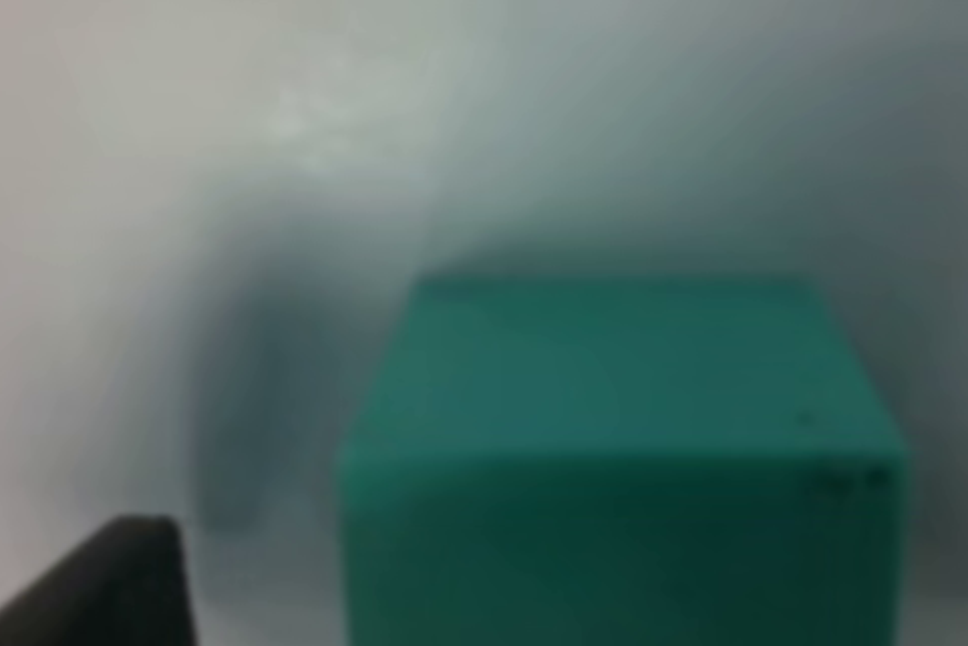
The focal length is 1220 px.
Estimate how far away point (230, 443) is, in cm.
12.7
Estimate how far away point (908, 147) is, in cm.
11.9
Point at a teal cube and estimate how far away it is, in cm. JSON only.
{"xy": [616, 457], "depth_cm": 8.7}
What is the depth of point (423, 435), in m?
0.090
